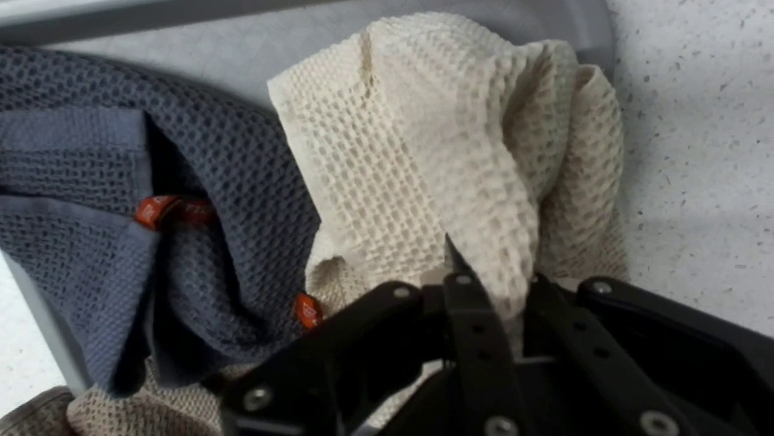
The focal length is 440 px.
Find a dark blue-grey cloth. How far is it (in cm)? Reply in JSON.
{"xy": [119, 135], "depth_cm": 18.3}
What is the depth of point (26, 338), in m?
0.282
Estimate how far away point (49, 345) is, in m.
0.256
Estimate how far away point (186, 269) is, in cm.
19.9
